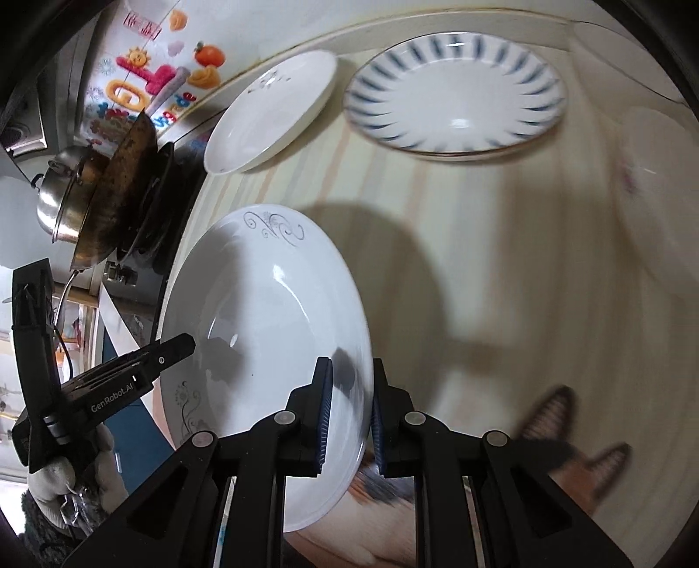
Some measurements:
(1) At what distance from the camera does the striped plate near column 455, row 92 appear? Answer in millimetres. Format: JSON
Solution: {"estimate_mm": 172}
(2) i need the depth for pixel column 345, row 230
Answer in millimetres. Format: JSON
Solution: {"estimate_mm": 198}
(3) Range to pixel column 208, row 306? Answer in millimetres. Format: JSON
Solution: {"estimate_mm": 190}
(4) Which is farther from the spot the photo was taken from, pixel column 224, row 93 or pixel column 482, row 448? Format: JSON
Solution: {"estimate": "pixel column 224, row 93"}
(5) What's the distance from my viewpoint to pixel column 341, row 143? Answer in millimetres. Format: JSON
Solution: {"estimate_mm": 218}
